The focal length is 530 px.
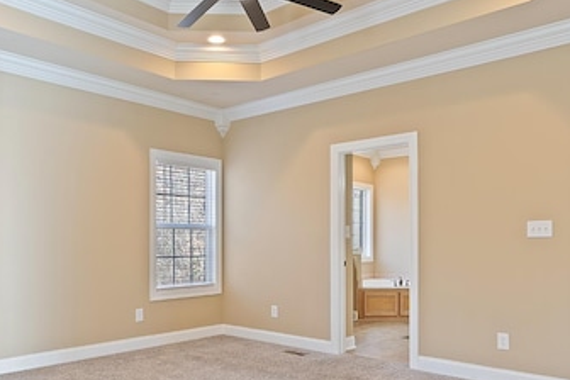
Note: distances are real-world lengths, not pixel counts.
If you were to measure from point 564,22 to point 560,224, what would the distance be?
1.47 meters

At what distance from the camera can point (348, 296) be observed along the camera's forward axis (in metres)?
5.43

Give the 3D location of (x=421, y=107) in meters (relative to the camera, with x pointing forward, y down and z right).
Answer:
(4.86, -0.71, 1.20)

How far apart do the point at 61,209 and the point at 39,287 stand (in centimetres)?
74

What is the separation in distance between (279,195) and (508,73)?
2537 mm

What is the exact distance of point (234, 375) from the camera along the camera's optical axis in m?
4.34

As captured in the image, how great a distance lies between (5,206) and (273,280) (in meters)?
2.79

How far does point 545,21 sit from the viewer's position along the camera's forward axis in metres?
4.06

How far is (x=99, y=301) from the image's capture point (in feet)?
16.4

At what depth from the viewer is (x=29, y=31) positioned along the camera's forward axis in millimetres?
4117

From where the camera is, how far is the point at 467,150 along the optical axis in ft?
14.9

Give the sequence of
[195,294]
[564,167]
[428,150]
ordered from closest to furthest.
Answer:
1. [564,167]
2. [428,150]
3. [195,294]

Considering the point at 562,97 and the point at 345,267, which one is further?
the point at 345,267

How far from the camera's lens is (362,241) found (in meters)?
9.13

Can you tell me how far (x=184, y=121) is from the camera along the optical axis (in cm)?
601

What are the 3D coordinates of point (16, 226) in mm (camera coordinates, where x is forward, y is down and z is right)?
(4491, 324, -2341)

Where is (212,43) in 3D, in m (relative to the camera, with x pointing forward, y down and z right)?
(5.12, -1.37, -0.69)

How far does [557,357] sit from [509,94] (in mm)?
2051

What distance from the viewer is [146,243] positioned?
548 cm

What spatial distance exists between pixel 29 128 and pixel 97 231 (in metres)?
1.12

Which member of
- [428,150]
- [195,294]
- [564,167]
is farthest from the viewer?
[195,294]

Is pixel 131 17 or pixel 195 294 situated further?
pixel 195 294

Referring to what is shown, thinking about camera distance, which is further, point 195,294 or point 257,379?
point 195,294
